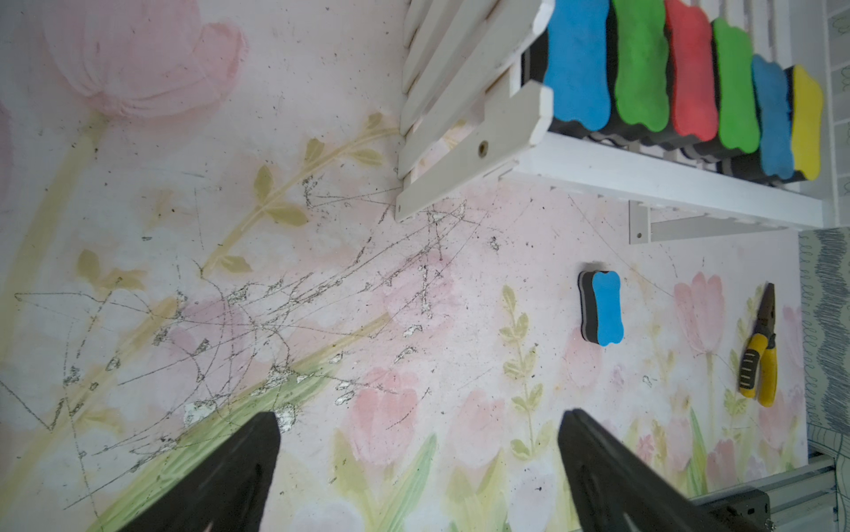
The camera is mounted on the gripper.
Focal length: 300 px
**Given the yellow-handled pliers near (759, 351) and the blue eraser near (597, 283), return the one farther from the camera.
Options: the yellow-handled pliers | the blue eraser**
the yellow-handled pliers

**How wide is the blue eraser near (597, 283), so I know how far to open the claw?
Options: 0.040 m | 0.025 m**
0.040 m

